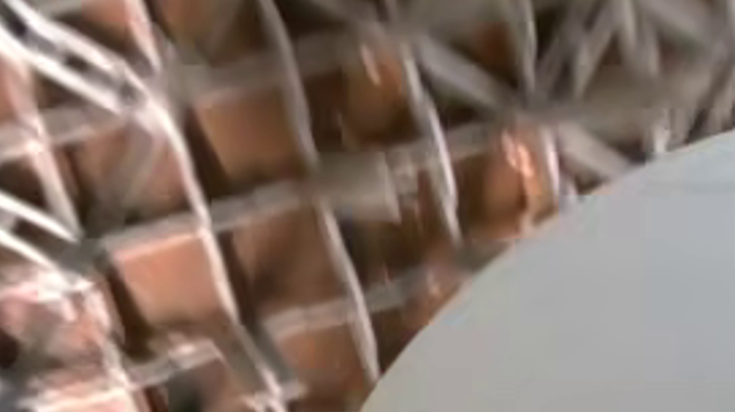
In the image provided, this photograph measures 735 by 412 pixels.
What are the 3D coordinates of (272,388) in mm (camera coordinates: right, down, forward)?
(-30, 58, 274)

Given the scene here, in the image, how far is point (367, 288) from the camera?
0.28 m

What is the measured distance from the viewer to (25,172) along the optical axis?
0.25m

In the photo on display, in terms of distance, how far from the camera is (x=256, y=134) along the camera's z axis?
26.9 cm

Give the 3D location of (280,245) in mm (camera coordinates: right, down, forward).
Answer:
(-27, 12, 272)

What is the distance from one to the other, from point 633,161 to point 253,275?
13.0 centimetres

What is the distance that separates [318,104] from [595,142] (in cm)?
9.1

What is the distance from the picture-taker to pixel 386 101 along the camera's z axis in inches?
10.90

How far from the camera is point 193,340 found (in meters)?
0.27

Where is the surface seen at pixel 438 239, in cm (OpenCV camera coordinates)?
(2.2, 1.1, 28.3)

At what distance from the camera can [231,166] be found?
0.27 metres

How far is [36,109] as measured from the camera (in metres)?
0.25

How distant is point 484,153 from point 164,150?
0.326 feet

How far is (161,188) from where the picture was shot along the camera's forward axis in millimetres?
261

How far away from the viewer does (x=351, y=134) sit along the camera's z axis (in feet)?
0.90

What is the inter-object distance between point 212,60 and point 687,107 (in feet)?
0.50

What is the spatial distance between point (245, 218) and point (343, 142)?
0.04 metres

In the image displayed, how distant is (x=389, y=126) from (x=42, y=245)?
0.363 feet
